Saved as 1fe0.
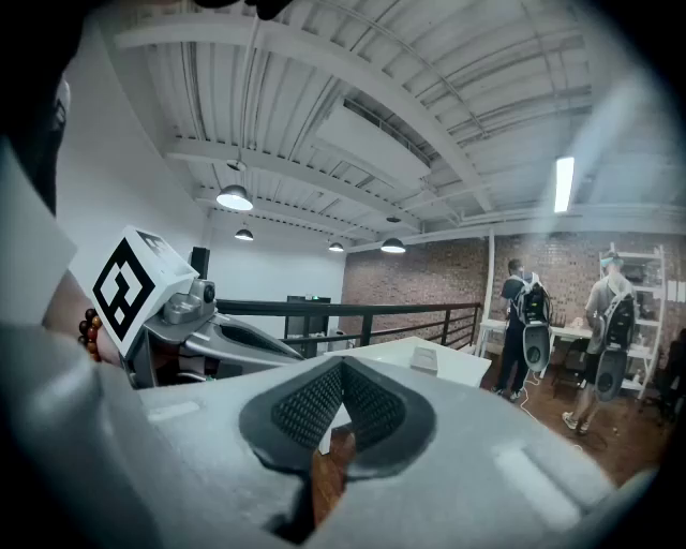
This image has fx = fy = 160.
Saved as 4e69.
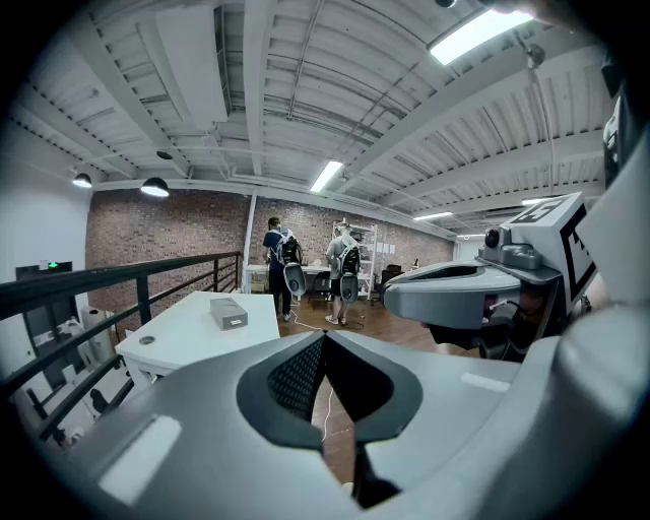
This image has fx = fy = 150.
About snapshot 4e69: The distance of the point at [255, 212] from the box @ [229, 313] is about 325 centimeters.
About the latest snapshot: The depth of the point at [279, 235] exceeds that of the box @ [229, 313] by 146 centimeters.
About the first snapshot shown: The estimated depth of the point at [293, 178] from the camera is 228 centimeters.
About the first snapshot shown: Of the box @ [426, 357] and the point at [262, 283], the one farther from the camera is the point at [262, 283].
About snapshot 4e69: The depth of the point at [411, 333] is 211 centimeters.
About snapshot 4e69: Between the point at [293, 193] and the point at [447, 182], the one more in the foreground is the point at [447, 182].
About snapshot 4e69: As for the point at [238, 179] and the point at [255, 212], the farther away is the point at [255, 212].
